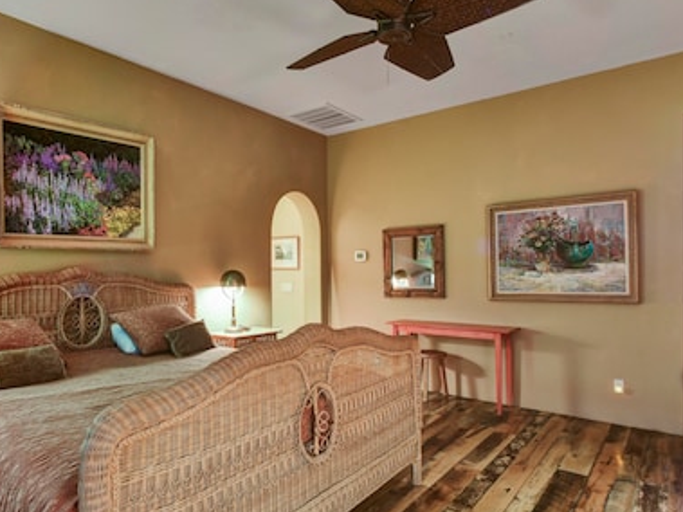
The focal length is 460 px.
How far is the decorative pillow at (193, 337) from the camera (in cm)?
337.1
